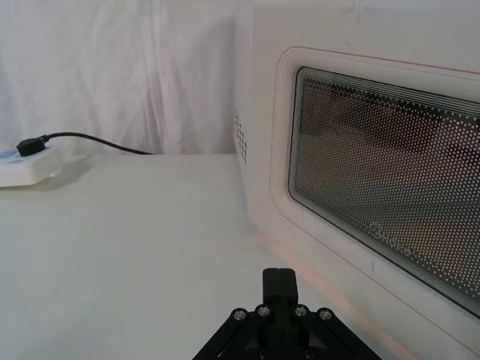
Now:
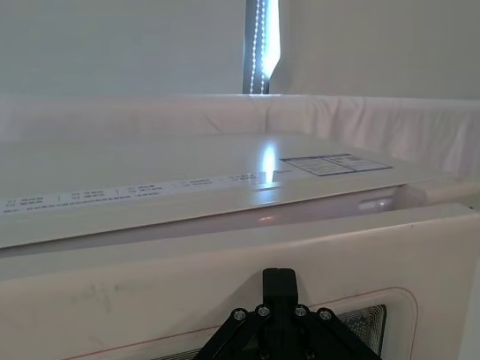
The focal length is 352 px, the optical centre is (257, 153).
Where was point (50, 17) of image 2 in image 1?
out of view
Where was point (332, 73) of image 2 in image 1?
out of view
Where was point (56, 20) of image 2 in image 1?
out of view
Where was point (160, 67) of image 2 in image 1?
out of view
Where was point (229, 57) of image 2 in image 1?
out of view
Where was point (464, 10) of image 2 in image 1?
out of view
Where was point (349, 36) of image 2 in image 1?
out of view
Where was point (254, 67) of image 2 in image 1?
out of view
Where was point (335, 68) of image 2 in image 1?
out of view
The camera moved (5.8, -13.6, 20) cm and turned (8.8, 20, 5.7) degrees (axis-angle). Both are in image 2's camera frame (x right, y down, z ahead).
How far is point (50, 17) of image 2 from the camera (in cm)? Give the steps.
Same point in image 1: out of view, so can't triangulate
Estimated depth ≈ 60.6 cm
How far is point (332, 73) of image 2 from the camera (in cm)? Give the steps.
Same point in image 1: out of view, so can't triangulate
Estimated depth ≈ 86.2 cm
